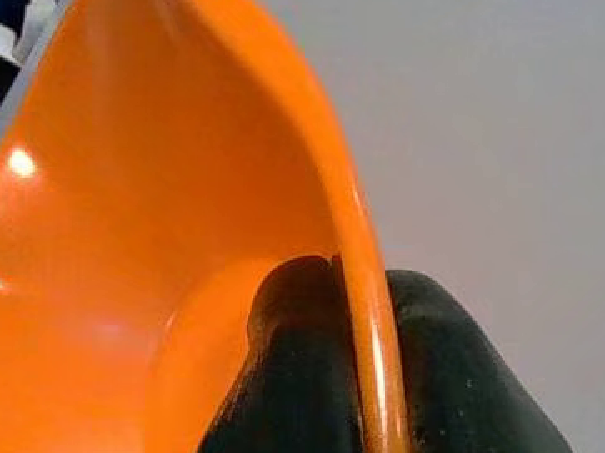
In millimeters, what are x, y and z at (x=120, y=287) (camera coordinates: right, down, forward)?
(-51, 17, 188)

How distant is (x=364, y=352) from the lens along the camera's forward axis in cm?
6.3

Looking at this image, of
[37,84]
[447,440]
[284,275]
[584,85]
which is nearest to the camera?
[447,440]

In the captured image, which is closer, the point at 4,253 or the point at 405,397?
the point at 405,397

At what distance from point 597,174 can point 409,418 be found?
3.13 inches

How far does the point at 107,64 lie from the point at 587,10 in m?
0.099

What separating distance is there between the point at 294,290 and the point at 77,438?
14.3 centimetres

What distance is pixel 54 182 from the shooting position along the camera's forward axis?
0.181 metres

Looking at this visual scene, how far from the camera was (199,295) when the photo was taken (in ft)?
0.575

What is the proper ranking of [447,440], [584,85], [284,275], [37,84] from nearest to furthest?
1. [447,440]
2. [284,275]
3. [584,85]
4. [37,84]

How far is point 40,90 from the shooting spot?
16.1 centimetres

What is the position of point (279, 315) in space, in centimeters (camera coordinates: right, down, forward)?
(-0.3, 0.9, 7.1)

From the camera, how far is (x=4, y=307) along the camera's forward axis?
0.201 metres

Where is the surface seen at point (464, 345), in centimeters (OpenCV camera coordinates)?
(1.6, 1.2, 6.6)

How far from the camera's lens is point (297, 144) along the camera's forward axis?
75 millimetres

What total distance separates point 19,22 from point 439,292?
52.6 cm

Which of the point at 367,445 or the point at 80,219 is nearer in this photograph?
the point at 367,445

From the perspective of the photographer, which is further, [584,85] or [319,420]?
[584,85]

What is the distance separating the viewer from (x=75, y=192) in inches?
7.10

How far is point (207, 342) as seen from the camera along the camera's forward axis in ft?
0.546

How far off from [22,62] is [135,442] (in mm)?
383

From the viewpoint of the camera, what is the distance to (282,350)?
2.56 inches
